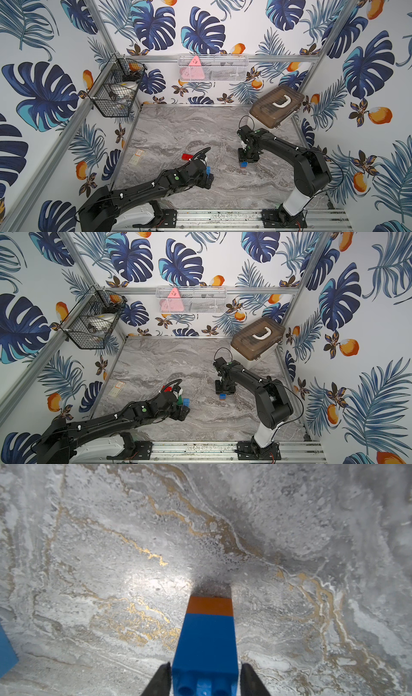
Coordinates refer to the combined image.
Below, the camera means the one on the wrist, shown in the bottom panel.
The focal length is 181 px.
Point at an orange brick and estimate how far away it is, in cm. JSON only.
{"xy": [209, 605], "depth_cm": 12.6}
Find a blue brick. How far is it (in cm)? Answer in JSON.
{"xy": [205, 651], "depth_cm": 9.3}
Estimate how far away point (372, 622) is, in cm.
13.7
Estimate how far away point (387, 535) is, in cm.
11.2
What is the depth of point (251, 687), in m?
0.076
